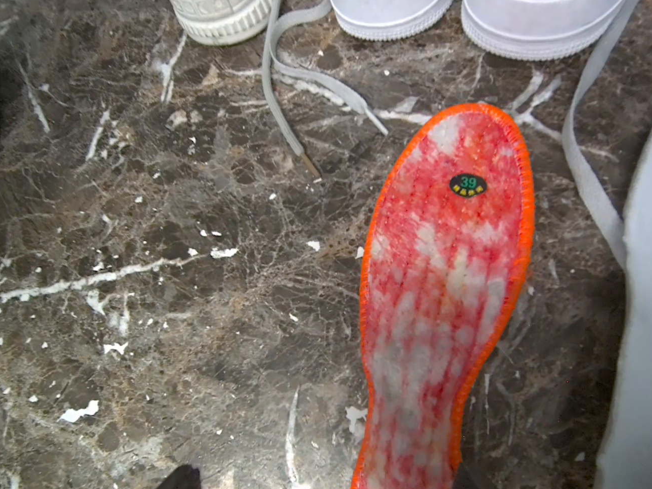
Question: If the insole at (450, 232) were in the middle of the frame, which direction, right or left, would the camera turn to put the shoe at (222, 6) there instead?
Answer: left

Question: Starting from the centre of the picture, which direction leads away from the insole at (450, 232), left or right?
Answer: left

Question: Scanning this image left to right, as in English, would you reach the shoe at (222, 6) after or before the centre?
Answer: before

